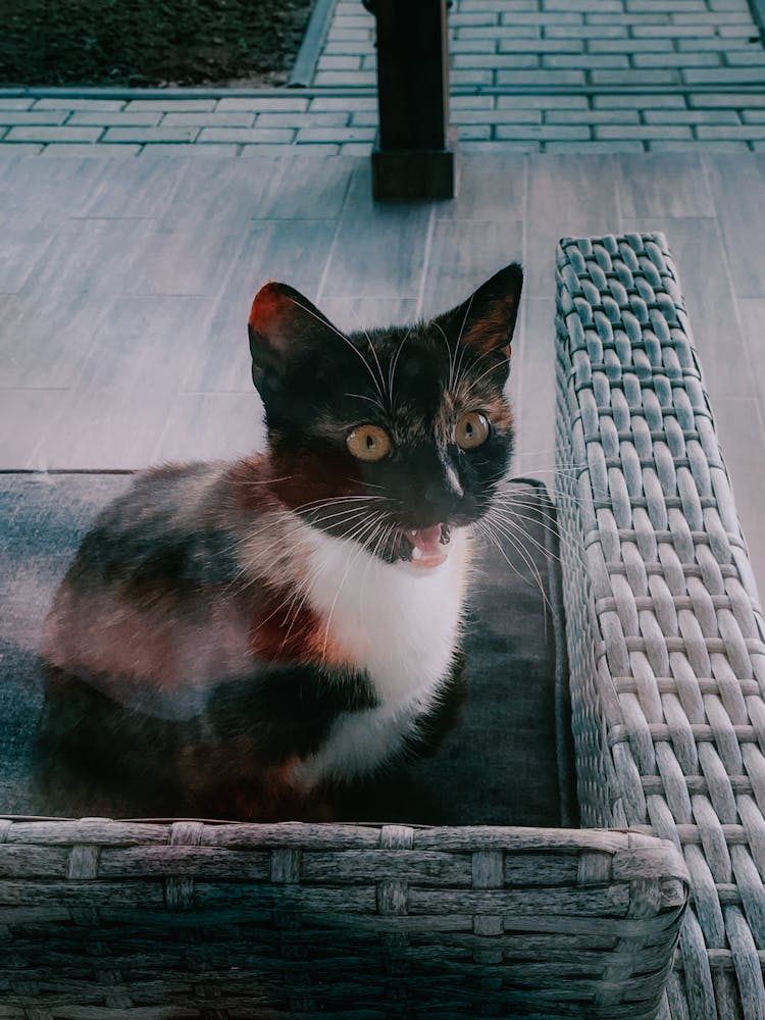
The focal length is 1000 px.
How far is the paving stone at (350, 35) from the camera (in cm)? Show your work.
Edges: (328, 35), (375, 36)
True size ≈ 10.9 cm
Size in pixels = sqrt((375 - 328)^2 + (36 - 35)^2) = 47 px
Distance = focal length * true size / size in pixels = 1000 * 10.9 / 47 = 231.9 cm
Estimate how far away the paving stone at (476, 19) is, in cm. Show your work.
Edges: (450, 17), (497, 17)
True size ≈ 11.8 cm
Size in pixels = 497 - 450 = 47 px
Distance = focal length * true size / size in pixels = 1000 * 11.8 / 47 = 251.1 cm
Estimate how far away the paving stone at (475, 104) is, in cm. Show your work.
Edges: (451, 104), (494, 102)
True size ≈ 9.9 cm
Size in pixels = sqrt((494 - 451)^2 + (104 - 102)^2) = 43 px
Distance = focal length * true size / size in pixels = 1000 * 9.9 / 43 = 230.2 cm
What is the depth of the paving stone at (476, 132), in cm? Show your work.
Edges: (456, 134), (491, 133)
True size ≈ 7.7 cm
Size in pixels = sqrt((491 - 456)^2 + (134 - 133)^2) = 35 px
Distance = focal length * true size / size in pixels = 1000 * 7.7 / 35 = 220.0 cm
